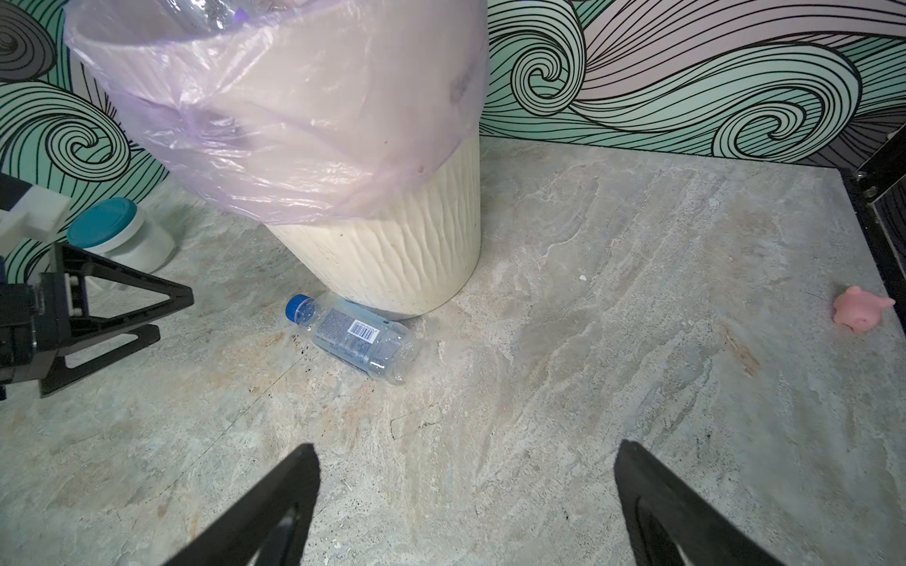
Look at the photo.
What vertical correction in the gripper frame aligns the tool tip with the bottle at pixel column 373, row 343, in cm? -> The gripper should go 11 cm down.
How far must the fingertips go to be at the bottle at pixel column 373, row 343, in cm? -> About 25 cm straight-line.
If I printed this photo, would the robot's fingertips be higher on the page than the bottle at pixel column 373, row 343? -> No.
